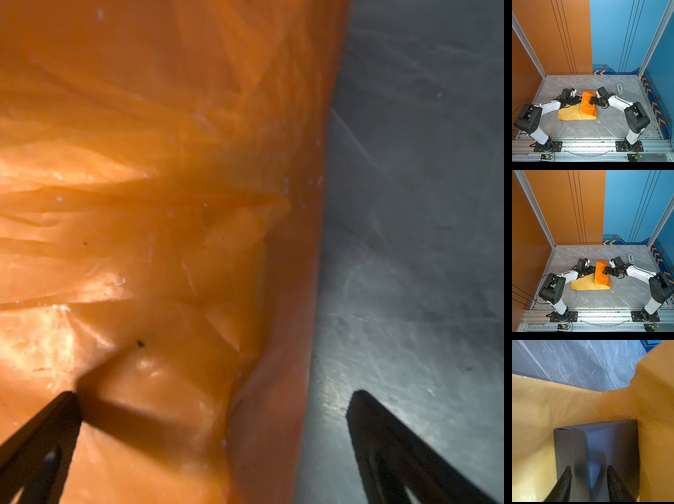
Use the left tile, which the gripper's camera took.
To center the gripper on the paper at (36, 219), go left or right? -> Left
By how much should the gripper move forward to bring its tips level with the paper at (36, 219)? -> 0.9 centimeters
